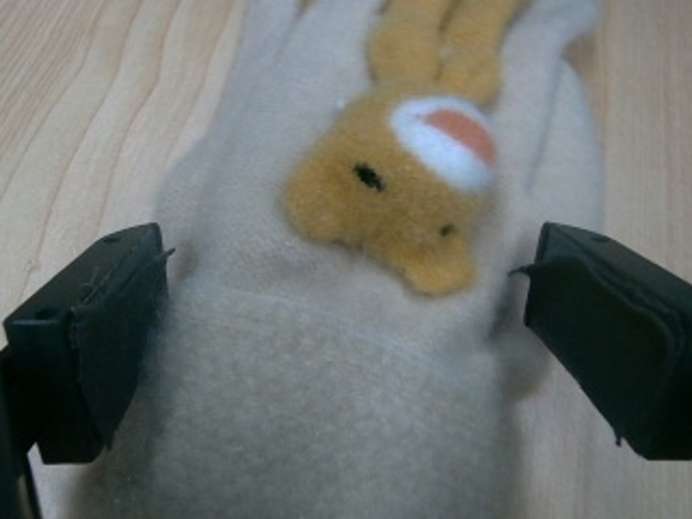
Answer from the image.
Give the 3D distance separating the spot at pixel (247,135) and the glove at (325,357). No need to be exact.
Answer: 5 cm
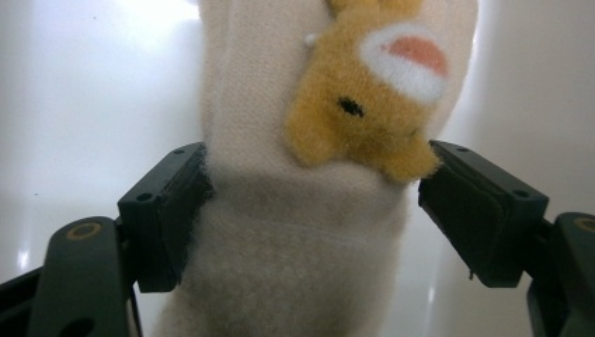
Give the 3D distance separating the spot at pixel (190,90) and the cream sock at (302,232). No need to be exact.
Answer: 8 cm
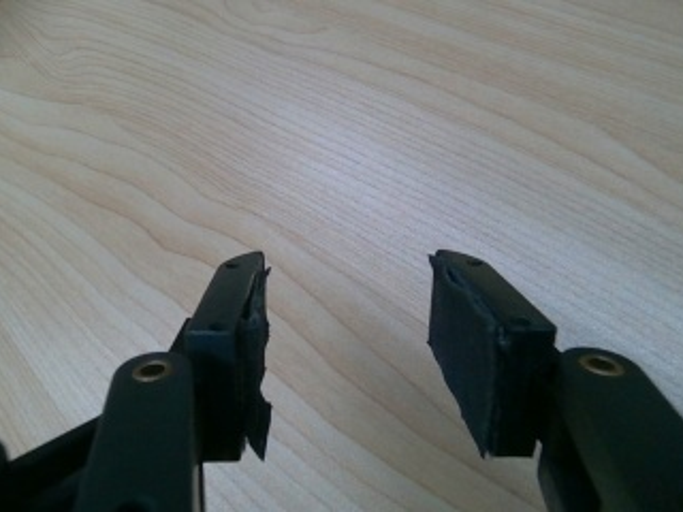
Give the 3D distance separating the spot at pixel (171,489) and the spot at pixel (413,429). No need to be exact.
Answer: 11 cm
